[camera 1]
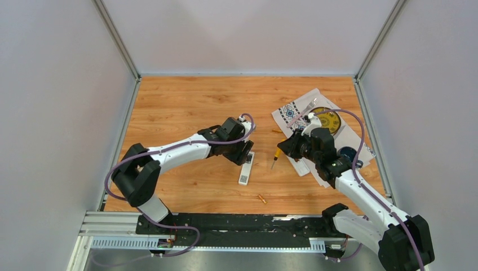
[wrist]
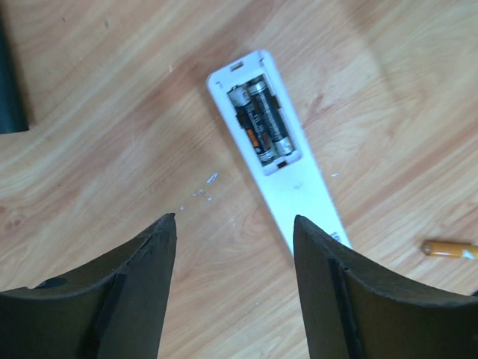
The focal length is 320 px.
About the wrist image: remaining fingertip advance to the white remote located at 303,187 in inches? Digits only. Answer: 1.3
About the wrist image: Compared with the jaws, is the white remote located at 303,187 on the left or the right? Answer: right
